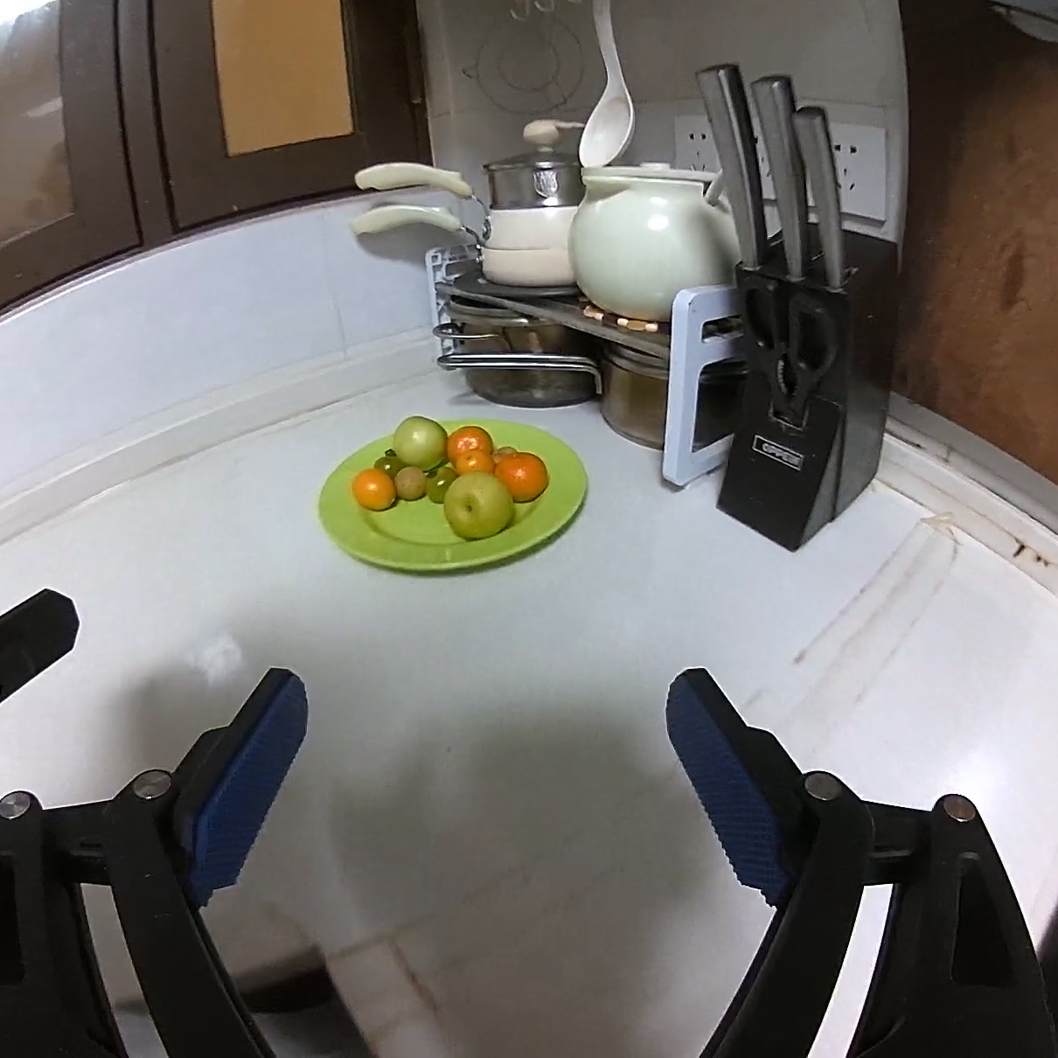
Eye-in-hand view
Tell me the move, in the camera's own directions (left/right, up/down, forward/back), that brings the black knife block at (792, 476) to where the green plate at (408, 539) is.

Left 28.1 centimetres / down 4.6 centimetres / forward 6.3 centimetres

Is a gripper opening of 10 centimetres wide enough to fit around the green apple at (476, 499)?

Yes

quick one: does the green apple at (476, 499) move right or left to get to the white pot at (651, 239)?

Right

The green plate at (408, 539) won't move. To reach it, does the white pot at (651, 239) go up or down in the image?

Down

